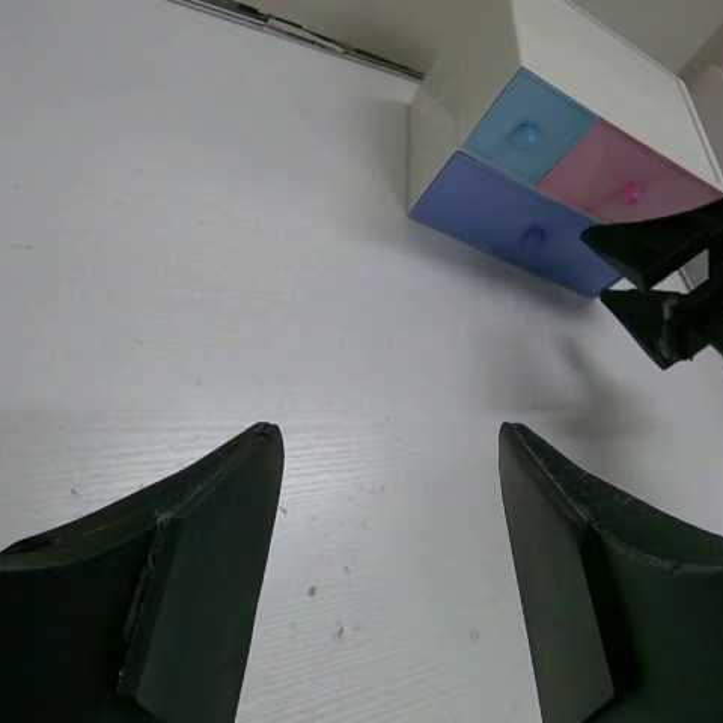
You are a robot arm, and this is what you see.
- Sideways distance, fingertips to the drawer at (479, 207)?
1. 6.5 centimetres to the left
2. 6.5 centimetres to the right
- 2
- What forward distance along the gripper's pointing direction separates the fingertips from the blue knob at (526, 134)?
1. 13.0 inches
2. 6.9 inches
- 1
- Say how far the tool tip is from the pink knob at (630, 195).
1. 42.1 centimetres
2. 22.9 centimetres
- 1
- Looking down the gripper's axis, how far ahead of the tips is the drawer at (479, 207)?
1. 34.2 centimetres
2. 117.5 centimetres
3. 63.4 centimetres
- 1
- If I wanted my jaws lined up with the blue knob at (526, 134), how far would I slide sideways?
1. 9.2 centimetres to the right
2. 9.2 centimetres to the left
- 1
